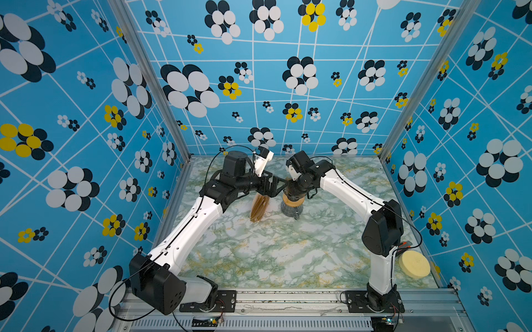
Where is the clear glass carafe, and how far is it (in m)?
(295, 212), 0.899 m
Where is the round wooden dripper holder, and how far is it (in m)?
(293, 204), 0.904 m
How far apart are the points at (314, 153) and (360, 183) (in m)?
0.322
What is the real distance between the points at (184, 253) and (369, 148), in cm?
114.5
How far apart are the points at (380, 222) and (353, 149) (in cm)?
83.9
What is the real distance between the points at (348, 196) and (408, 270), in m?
0.504
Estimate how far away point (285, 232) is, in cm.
92.8
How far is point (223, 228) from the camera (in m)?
0.940
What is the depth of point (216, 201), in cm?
51.0
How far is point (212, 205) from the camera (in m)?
0.503
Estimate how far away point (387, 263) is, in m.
0.564
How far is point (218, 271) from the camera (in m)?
0.824
